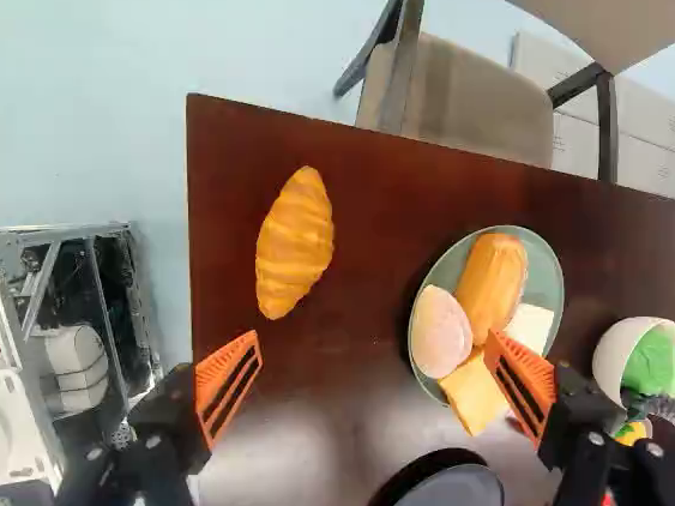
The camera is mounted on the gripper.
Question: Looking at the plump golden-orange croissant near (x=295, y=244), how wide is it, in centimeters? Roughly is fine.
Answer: about 7cm

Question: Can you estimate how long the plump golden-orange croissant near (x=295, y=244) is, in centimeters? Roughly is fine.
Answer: about 13cm

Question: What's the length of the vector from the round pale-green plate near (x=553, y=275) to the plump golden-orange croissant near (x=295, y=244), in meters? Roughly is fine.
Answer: about 0.37m

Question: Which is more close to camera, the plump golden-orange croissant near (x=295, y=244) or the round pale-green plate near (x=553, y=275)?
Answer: the plump golden-orange croissant

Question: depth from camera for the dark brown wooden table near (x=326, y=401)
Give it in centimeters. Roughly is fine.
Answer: about 34cm

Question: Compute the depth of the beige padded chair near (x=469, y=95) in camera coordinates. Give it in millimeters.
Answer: about 626mm

